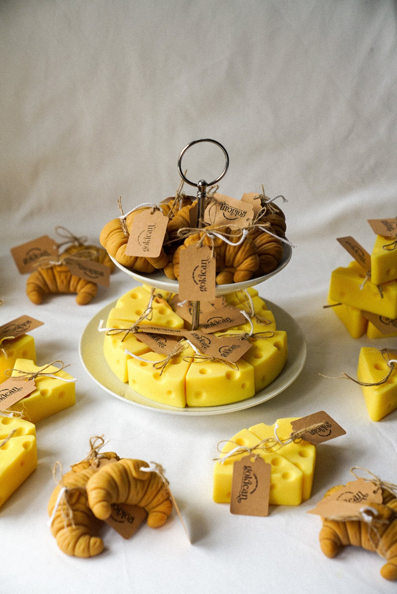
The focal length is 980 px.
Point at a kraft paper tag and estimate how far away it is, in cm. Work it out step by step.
Pixel: (349, 499)
Edge pixels: (307, 512), (381, 489)
Size in the image = sqrt((381 - 307)^2 + (512 - 489)^2) = 77 px
Real size: about 5.8 cm
Depth = focal length * real size / size in the image = 980 * 5.8 / 77 = 73.8 cm
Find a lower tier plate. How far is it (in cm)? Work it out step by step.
Pixel: (136, 399)
Edge pixels: (86, 369), (304, 363)
Size in the image = sqrt((304 - 86)^2 + (369 - 363)^2) = 218 px
Real size: about 20.0 cm
Depth = focal length * real size / size in the image = 980 * 20.0 / 218 = 89.9 cm
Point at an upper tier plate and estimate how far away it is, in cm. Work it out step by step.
Pixel: (220, 290)
Edge pixels: (126, 274), (284, 266)
Size in the image = sqrt((284 - 126)^2 + (274 - 266)^2) = 158 px
Real size: about 13.2 cm
Depth = focal length * real size / size in the image = 980 * 13.2 / 158 = 81.9 cm
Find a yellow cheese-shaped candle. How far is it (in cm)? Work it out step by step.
Pixel: (278, 476)
Edge pixels: (216, 462), (302, 486)
Size in the image = sqrt((302 - 216)^2 + (486 - 462)^2) = 89 px
Real size: about 6.9 cm
Depth = focal length * real size / size in the image = 980 * 6.9 / 89 = 76.0 cm
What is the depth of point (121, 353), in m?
0.874
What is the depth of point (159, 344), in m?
0.877
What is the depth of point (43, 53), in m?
1.142
